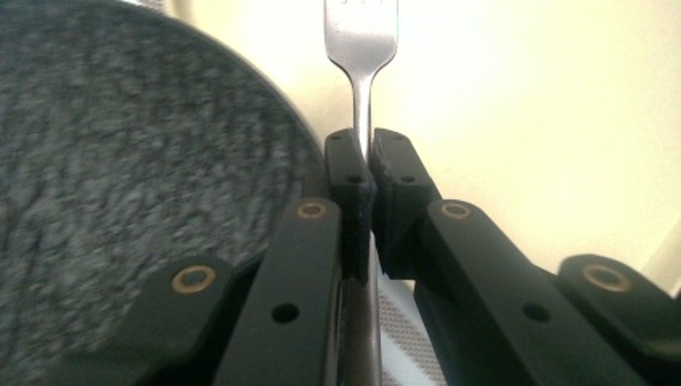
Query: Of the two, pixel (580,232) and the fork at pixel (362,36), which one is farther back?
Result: pixel (580,232)
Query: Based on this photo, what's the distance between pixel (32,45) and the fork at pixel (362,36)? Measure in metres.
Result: 0.116
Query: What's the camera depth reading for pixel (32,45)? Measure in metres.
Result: 0.122
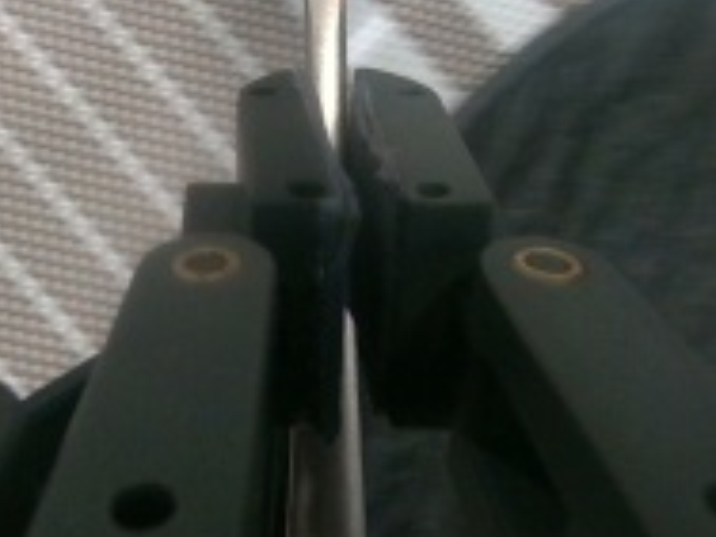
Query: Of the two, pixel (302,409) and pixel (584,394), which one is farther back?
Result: pixel (302,409)
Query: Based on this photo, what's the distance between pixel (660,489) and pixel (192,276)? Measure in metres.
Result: 0.043
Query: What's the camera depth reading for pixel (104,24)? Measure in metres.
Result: 0.129
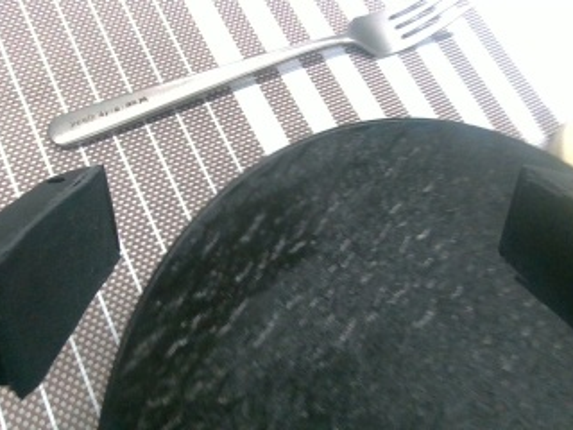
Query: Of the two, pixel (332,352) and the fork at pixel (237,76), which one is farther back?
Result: fork at pixel (237,76)
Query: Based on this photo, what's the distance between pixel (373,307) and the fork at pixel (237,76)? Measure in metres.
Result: 0.107
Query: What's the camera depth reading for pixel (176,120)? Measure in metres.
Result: 0.153
